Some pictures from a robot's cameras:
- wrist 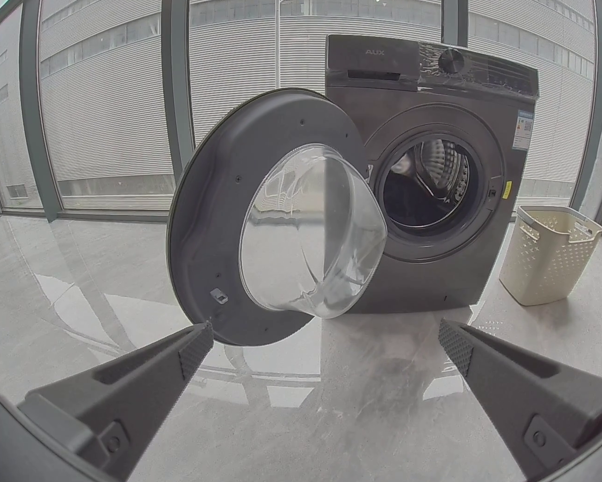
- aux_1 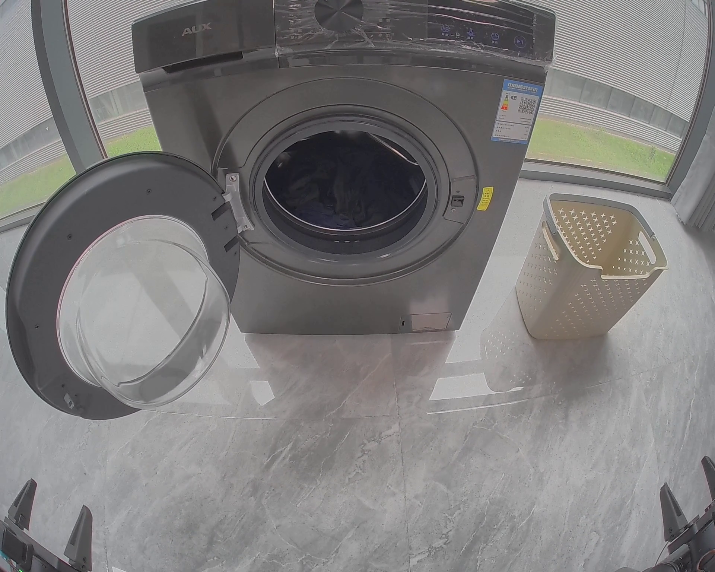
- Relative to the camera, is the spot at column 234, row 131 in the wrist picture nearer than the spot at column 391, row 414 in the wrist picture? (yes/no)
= yes
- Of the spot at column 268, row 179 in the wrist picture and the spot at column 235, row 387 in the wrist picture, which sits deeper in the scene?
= spot at column 235, row 387 in the wrist picture
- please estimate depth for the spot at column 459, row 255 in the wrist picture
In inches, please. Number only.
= 26.0
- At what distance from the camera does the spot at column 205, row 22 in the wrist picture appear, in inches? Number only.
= 36.1
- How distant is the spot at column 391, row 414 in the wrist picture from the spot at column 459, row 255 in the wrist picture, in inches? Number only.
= 19.5
